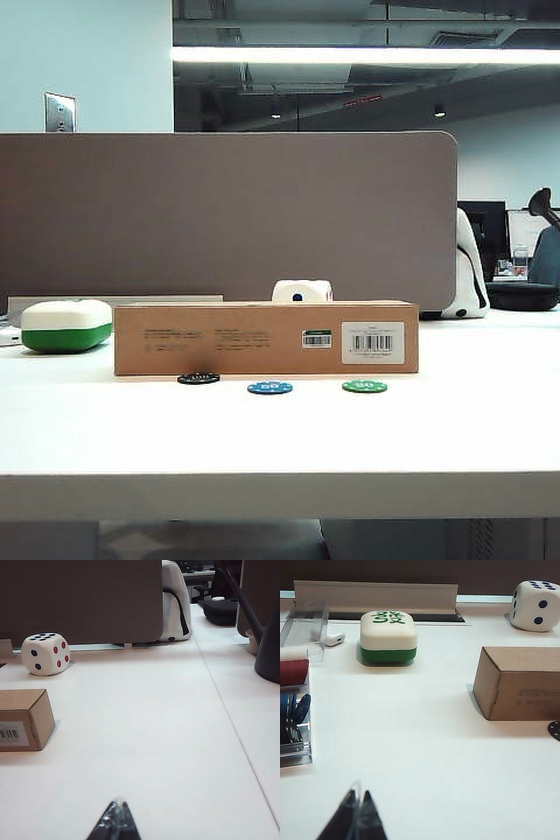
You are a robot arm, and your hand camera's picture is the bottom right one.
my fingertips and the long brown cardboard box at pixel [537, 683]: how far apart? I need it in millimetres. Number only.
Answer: 295
